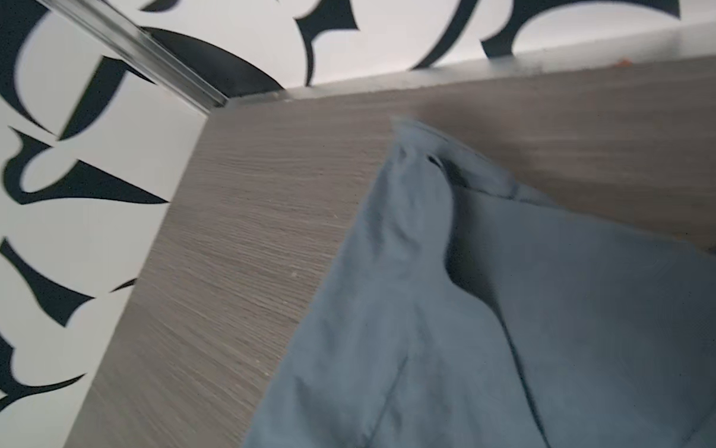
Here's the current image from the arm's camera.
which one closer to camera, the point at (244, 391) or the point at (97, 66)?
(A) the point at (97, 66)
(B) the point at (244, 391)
B
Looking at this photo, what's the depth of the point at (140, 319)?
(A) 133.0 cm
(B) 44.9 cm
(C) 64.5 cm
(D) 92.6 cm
B
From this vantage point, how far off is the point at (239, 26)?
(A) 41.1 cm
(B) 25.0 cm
A
